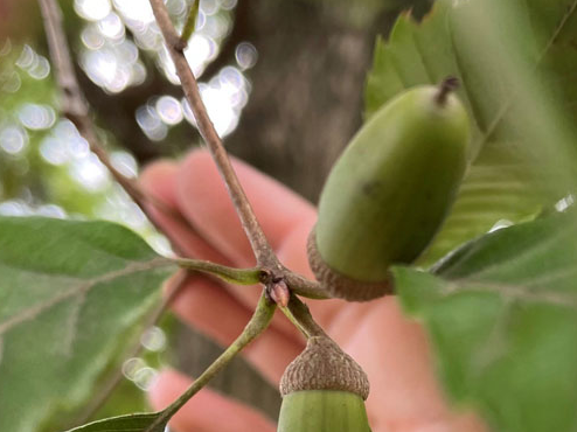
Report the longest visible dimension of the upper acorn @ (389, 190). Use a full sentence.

The physical length of the upper acorn @ (389, 190) comes to roughly 3.1 centimetres.

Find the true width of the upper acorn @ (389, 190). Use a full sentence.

The upper acorn @ (389, 190) is roughly 1.5 centimetres across.

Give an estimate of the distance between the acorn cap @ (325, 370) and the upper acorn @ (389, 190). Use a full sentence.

The acorn cap @ (325, 370) and the upper acorn @ (389, 190) are 2.4 centimetres apart.

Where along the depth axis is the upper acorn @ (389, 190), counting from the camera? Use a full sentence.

The upper acorn @ (389, 190) has a depth from the camera of 13.8 centimetres.

